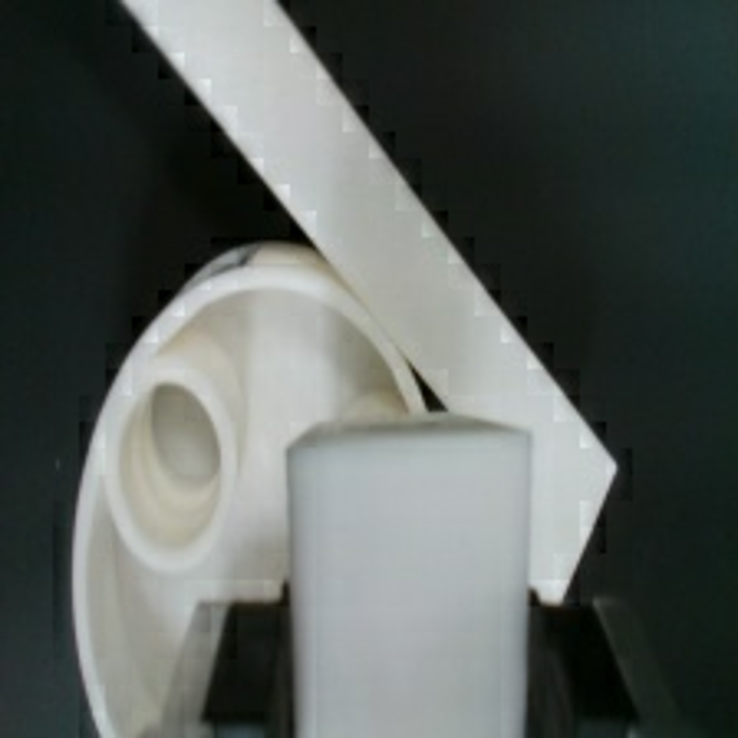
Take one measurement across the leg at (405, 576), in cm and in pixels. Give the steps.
Real size ≈ 3.5 cm
Edges: (291, 576), (525, 576)
Size in the image = 525 - 291 = 234 px
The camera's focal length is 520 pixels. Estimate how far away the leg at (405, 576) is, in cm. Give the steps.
Distance = focal length * real size / size in the image = 520 * 3.5 / 234 = 7.8 cm
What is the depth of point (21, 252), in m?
0.15
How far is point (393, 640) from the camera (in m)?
0.08
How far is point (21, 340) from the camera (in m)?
0.15
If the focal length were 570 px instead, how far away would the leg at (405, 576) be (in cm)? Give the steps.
Distance = focal length * real size / size in the image = 570 * 3.5 / 234 = 8.5 cm
